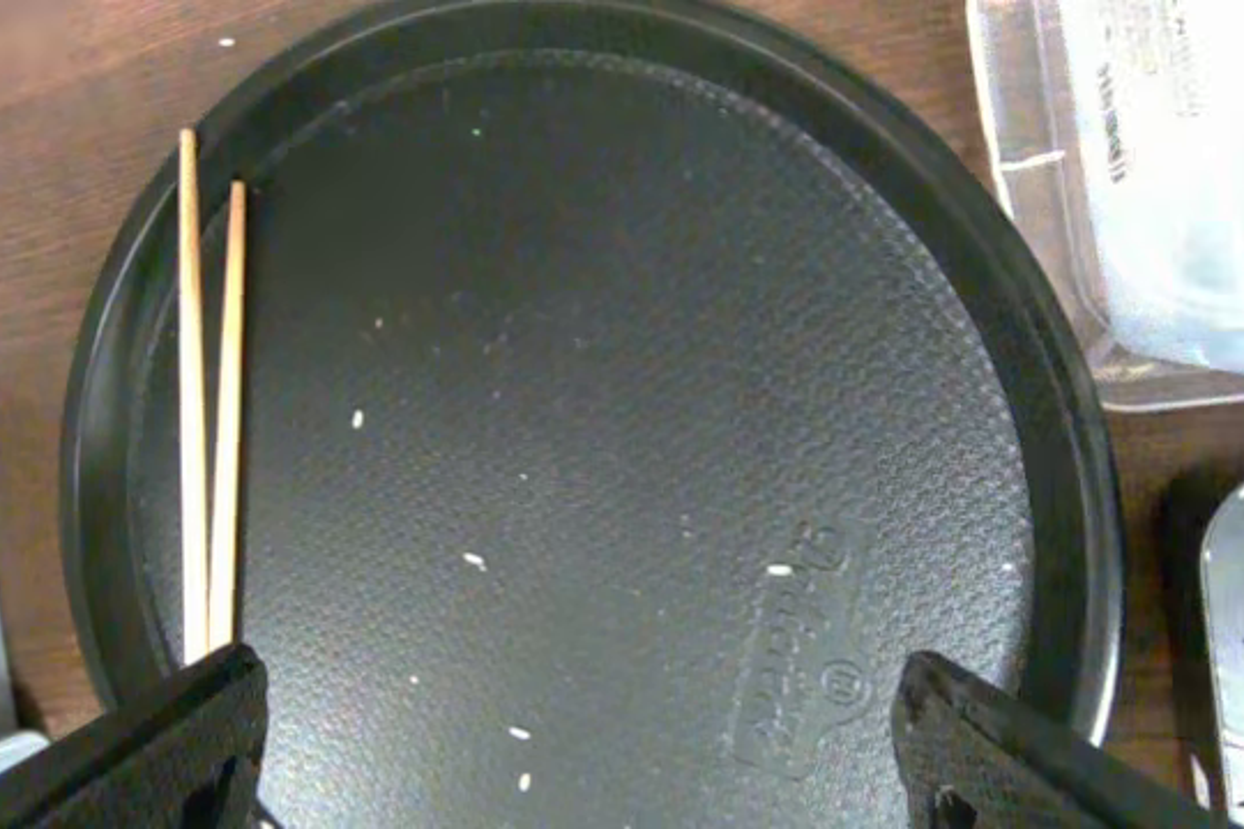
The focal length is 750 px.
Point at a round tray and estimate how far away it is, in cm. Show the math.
Location: (678, 452)
Opposite edges: (246, 418), (1098, 409)
Span in pixels = sqrt((1098 - 246)^2 + (418 - 409)^2) = 852 px
Actual span ≈ 27.7 cm
Depth = focal length * actual span / span in pixels = 750 * 27.7 / 852 = 24.4 cm
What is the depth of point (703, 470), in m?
0.235
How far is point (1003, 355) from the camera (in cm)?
20.3
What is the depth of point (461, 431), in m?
0.260
